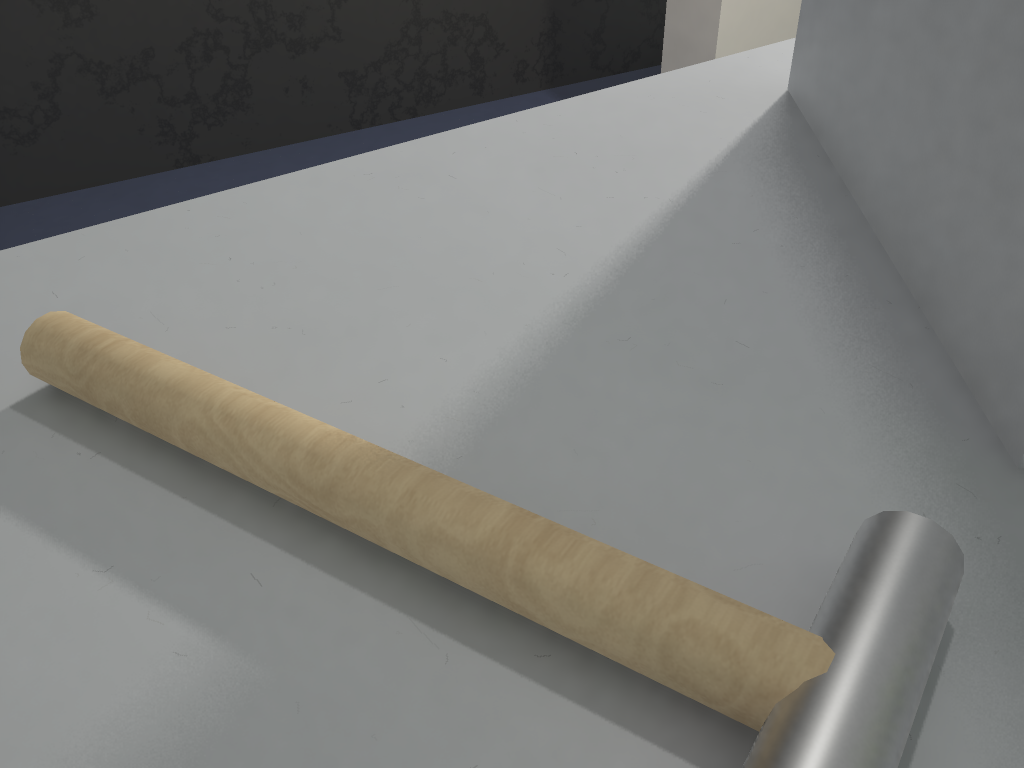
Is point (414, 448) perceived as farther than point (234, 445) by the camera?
Yes

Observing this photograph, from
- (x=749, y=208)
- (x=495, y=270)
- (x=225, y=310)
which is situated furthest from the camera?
(x=749, y=208)

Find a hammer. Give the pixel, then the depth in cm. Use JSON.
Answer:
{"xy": [562, 572], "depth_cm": 22.7}

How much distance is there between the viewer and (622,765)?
0.21 m

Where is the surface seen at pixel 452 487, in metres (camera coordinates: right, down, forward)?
(-0.015, 0.027, 0.249)

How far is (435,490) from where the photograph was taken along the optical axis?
248 mm

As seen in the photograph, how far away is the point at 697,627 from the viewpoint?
0.696 ft

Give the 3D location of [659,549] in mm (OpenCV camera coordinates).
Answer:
(41, 46, 265)

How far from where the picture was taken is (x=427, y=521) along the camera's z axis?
243 millimetres

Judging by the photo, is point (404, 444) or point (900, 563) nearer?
point (900, 563)

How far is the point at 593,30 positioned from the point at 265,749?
340.4 cm

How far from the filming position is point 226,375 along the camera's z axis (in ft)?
1.10

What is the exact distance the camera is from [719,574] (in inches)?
10.13

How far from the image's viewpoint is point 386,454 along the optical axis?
261mm

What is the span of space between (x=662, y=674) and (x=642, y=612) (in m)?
0.01

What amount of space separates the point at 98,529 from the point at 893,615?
0.21m

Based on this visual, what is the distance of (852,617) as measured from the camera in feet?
0.70

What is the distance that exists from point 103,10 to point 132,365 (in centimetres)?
258.2
